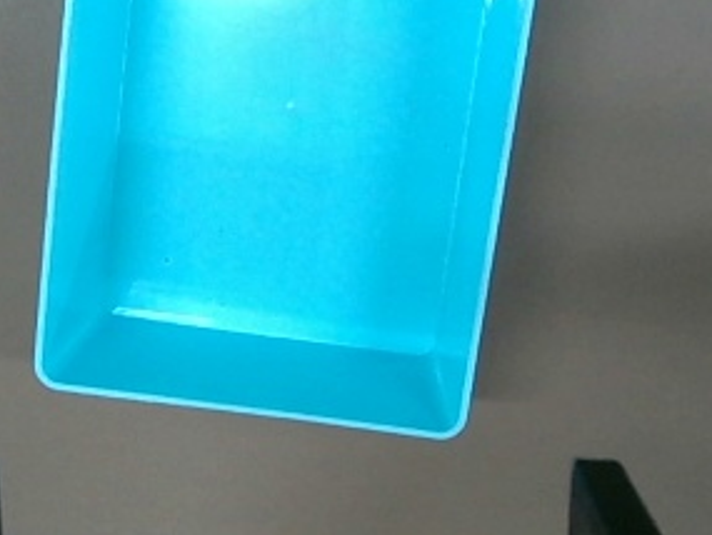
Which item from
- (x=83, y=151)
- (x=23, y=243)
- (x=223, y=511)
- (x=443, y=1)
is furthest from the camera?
(x=223, y=511)

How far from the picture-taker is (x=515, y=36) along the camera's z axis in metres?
0.508

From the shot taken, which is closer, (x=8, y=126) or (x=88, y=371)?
(x=88, y=371)

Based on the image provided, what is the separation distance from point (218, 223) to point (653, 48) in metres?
0.294

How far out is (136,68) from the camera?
1.936 feet

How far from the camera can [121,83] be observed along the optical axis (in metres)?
0.586

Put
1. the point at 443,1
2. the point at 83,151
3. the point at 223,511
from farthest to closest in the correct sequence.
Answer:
the point at 223,511 → the point at 443,1 → the point at 83,151

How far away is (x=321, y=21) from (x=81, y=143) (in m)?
0.163

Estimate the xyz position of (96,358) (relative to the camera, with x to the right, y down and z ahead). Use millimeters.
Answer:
(-153, 52, 578)

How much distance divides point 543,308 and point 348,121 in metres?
0.176

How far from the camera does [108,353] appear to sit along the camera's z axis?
0.587 metres

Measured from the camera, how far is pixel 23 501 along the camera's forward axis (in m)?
0.673

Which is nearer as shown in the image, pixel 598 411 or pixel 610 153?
pixel 610 153

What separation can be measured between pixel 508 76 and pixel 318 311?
20.9 cm

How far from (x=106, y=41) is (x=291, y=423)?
27.7 cm

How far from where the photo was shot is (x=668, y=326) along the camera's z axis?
25.26 inches

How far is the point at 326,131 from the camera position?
0.604 metres

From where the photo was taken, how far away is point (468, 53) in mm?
591

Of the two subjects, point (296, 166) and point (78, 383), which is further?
point (296, 166)

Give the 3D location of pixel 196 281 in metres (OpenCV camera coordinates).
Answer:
(-0.103, 0.008, 0.630)

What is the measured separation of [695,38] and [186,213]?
338 mm

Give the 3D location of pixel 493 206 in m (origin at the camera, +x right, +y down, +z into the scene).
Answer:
(0.075, -0.034, 0.531)

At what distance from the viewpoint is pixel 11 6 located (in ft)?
1.904
